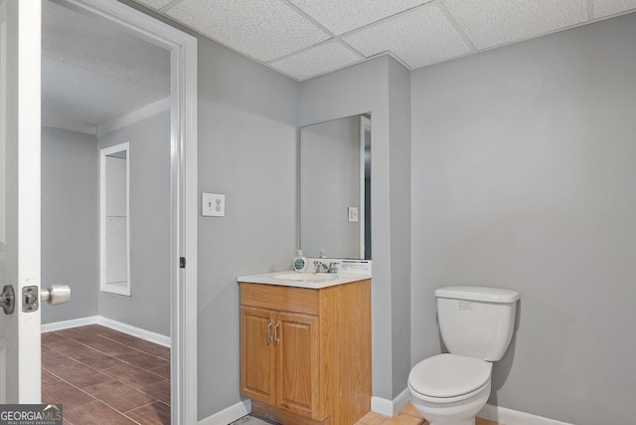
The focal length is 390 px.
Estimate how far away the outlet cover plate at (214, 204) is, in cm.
220.3
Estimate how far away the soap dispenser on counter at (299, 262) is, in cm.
265.8
